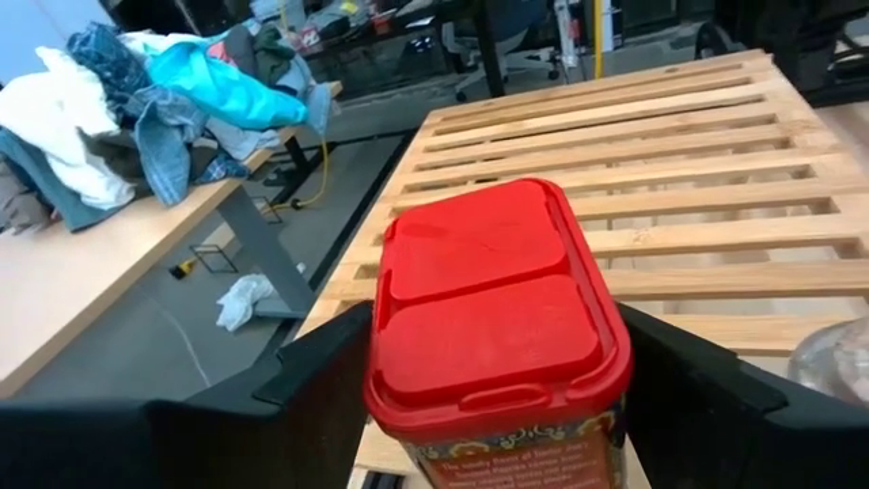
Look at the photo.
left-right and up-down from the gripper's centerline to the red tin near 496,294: 0.002 m to the right; 0.016 m up
